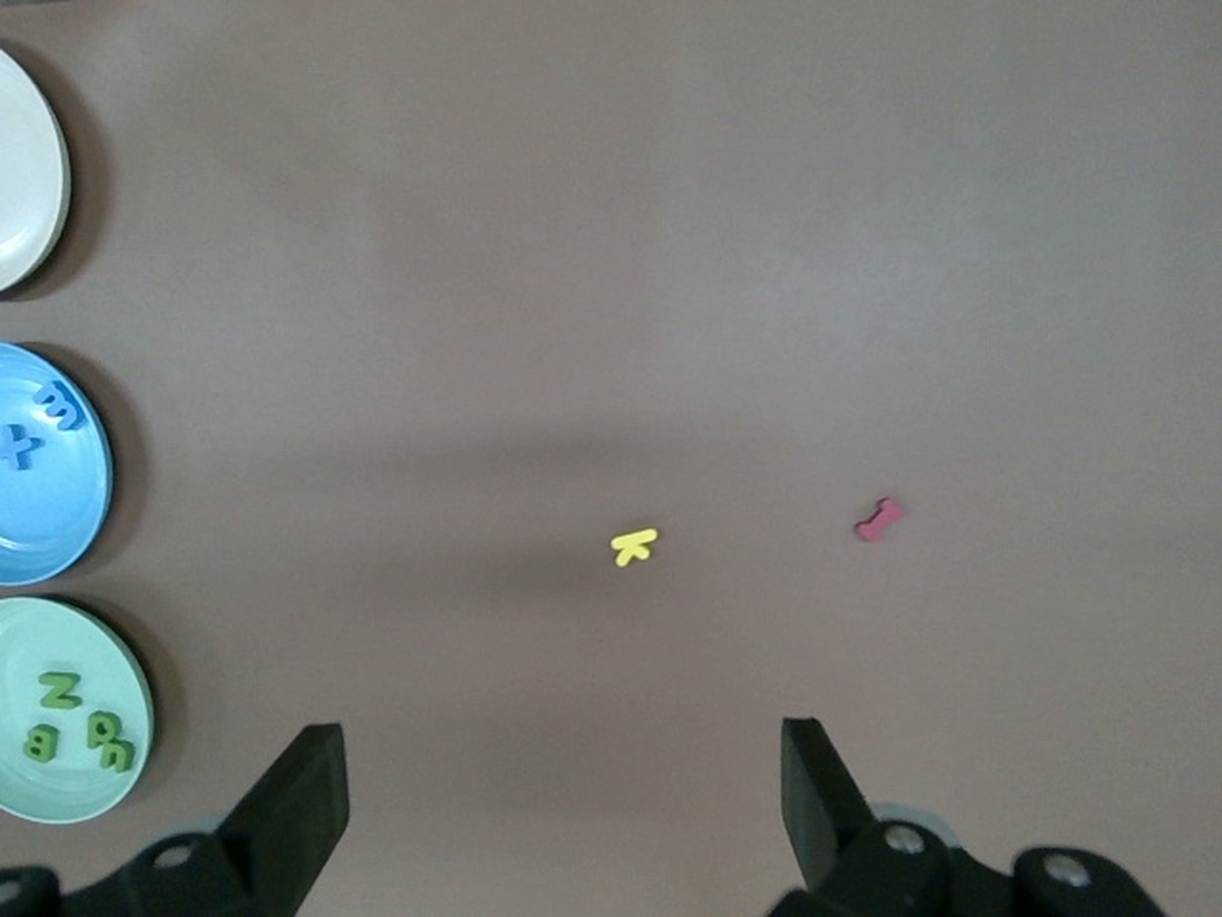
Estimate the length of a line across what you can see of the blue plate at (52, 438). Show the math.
True span ≈ 16.3 cm
Opposite edges: (56, 369), (56, 574)
Span in the image = 574 - 369 = 205 px
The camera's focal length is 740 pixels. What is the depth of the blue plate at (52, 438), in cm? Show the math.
Distance = focal length * true span / span in the image = 740 * 16.3 / 205 = 58.8 cm
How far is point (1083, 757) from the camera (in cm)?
52.7
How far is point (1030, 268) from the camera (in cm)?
48.9
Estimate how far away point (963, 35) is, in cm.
47.5
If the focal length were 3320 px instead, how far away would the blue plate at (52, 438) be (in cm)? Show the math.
Distance = focal length * true span / span in the image = 3320 * 16.3 / 205 = 264.0 cm
